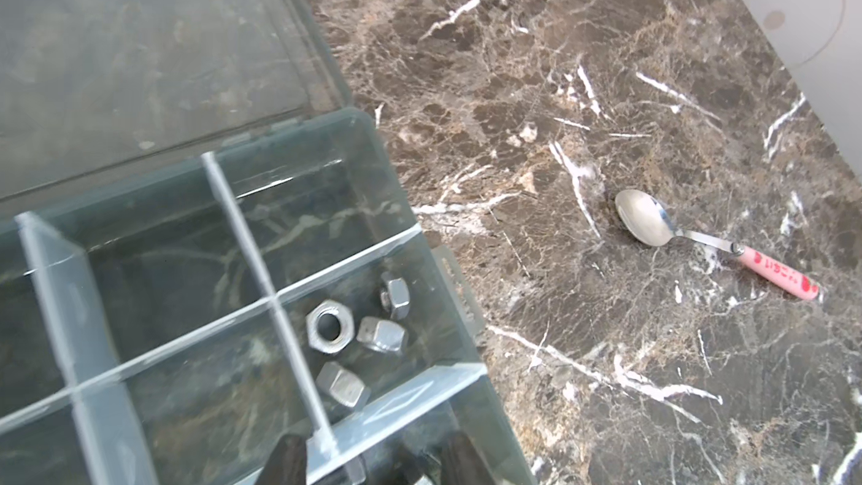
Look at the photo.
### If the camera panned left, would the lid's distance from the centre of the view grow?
no

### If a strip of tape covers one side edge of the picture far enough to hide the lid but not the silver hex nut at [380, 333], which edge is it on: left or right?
left

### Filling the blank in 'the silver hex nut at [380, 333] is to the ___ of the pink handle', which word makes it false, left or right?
right

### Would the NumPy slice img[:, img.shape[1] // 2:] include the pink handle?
yes

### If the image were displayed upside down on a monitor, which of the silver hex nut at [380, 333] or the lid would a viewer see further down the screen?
the lid

